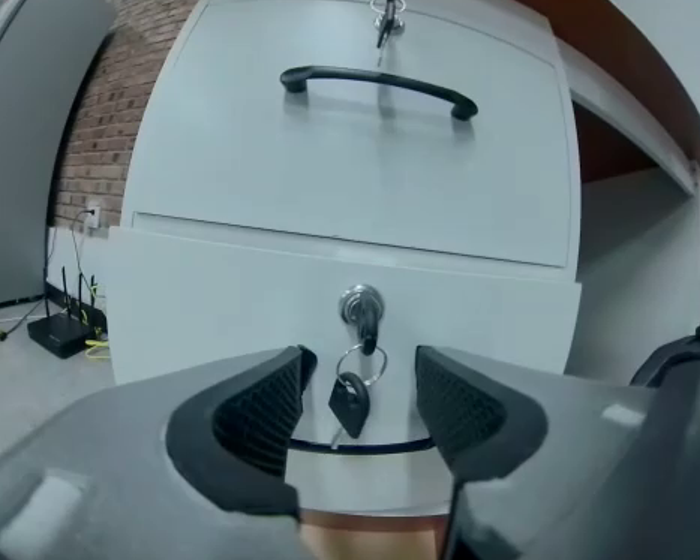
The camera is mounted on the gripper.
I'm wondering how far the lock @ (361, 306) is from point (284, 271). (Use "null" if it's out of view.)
Roughly 5 centimetres.
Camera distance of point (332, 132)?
Roughly 11 centimetres.
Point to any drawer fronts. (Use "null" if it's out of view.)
(342, 174)
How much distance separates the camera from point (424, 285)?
Roughly 13 centimetres.
